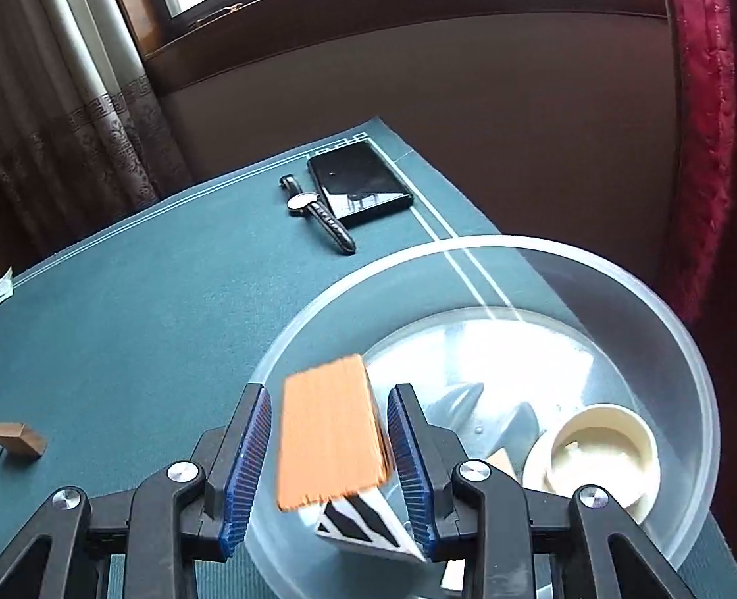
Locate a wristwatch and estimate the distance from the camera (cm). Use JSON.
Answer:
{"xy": [320, 215], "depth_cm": 34.0}

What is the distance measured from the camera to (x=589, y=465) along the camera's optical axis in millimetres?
147

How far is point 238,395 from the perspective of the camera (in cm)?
23.8

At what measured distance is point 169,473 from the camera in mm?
75

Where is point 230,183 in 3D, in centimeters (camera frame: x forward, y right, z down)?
(49.3, -17.8, -15.2)

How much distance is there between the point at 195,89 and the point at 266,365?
0.784 meters

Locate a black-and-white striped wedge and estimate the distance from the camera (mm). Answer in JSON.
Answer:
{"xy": [363, 527], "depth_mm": 136}

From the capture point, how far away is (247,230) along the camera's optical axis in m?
0.390

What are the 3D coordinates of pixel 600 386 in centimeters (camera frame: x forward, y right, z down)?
(18.5, 12.3, 4.5)

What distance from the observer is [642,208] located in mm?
560

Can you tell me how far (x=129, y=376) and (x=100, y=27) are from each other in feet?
2.774

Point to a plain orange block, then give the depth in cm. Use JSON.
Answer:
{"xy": [333, 434], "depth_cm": 10.5}

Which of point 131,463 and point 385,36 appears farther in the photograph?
point 385,36

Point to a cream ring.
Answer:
(597, 449)

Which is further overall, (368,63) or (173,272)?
(368,63)

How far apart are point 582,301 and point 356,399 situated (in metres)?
0.168

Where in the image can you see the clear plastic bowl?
(686, 353)

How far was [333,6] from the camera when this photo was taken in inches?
20.83

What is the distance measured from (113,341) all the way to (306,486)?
0.304 meters

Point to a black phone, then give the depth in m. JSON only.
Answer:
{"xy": [360, 189], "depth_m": 0.375}

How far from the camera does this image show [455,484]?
0.078 meters

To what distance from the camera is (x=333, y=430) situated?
0.107 metres

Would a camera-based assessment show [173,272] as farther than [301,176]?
No
